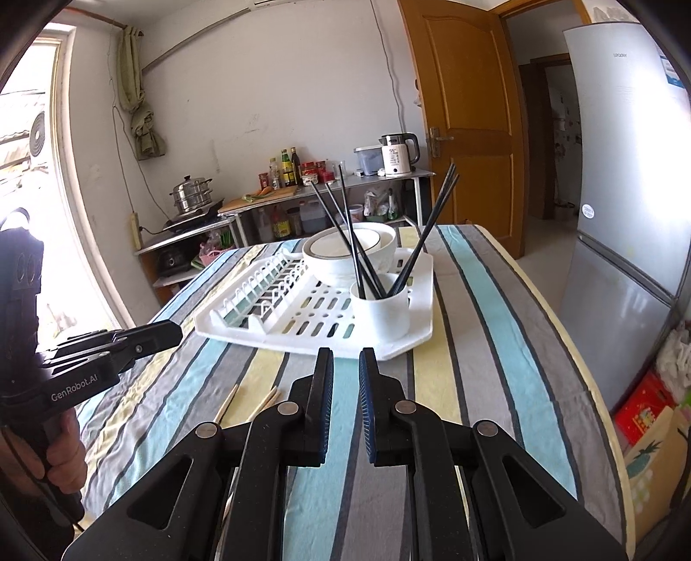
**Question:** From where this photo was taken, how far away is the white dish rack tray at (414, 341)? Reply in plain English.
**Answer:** About 28.9 cm.

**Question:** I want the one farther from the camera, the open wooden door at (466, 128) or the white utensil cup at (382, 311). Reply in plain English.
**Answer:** It would be the open wooden door.

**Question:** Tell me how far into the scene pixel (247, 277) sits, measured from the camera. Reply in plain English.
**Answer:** Depth: 54.6 cm.

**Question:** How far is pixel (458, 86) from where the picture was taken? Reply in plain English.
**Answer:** 111.5 cm or so.

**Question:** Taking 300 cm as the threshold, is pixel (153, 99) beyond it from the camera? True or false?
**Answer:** False

